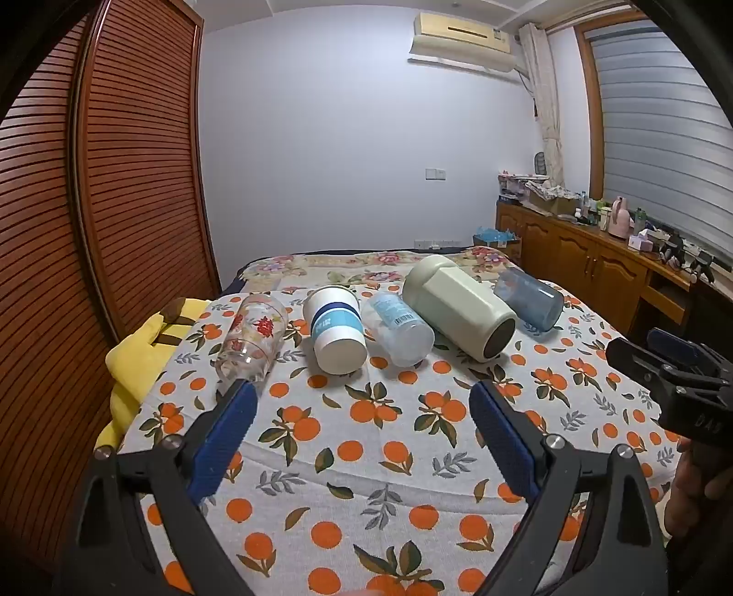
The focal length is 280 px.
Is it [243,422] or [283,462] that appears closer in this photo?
[243,422]

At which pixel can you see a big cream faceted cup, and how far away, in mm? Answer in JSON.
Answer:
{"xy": [458, 305], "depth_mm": 296}

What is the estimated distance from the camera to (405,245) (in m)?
2.31

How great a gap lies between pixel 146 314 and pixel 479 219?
2431mm

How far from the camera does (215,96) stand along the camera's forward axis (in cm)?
152.6

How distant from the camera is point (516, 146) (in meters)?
1.94

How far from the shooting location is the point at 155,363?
410 millimetres

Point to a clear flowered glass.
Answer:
(252,339)

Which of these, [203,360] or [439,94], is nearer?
[203,360]

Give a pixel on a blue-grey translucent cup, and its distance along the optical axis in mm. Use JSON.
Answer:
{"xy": [532, 298], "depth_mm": 345}

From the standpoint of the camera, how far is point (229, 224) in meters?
2.05

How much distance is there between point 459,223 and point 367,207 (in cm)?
81.0

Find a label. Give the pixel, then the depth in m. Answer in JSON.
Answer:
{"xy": [394, 309], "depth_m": 0.309}

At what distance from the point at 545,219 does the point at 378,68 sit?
1.67 metres

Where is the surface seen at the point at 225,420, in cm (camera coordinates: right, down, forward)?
(-4.5, 3.8, 7.8)

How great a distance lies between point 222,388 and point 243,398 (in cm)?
21.0

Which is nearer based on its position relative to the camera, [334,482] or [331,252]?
[334,482]

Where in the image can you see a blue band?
(338, 319)

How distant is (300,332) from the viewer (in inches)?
14.40

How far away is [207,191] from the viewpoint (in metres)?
1.90

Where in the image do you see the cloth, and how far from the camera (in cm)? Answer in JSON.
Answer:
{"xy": [367, 459], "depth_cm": 20.0}

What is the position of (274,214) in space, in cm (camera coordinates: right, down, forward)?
(-71.5, -71.7, 206.8)

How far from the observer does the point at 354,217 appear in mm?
2161
